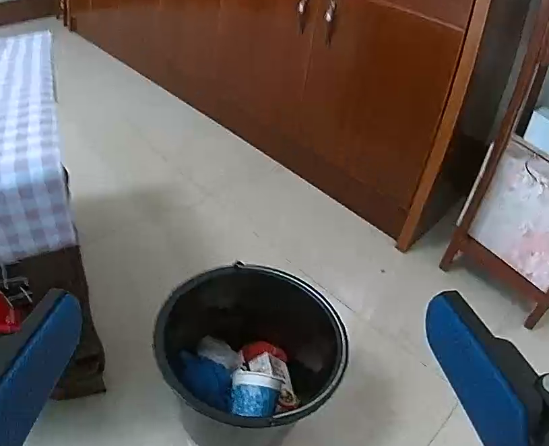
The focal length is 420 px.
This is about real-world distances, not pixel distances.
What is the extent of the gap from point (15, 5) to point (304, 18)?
243.4 cm

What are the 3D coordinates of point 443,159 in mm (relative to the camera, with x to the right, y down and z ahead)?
(375, -132, 853)

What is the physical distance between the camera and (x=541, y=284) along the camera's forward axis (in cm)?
82.4

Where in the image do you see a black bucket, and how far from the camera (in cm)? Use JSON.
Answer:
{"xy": [248, 430], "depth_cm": 44.6}

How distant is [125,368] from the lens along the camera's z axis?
676 mm

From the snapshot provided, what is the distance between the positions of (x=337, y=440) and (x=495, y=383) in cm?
64.7

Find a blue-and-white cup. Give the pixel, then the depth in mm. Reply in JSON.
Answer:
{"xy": [253, 391], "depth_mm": 516}

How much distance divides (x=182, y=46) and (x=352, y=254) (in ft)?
3.157

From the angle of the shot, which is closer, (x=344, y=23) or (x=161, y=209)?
(x=344, y=23)

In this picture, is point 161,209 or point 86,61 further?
point 86,61

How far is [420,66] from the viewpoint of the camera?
80.0cm

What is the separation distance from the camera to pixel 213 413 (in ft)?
1.352

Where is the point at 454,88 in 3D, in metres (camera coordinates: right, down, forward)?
(0.376, -0.267, 0.766)

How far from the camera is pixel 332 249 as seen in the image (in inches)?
39.50

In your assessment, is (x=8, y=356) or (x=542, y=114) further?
(x=542, y=114)

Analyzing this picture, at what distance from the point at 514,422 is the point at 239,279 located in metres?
0.530

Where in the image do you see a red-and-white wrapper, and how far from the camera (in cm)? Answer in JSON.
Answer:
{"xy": [269, 360], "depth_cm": 60.9}

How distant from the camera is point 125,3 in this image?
5.116ft

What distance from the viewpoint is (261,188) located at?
1.151 meters

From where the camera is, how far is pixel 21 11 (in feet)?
7.305
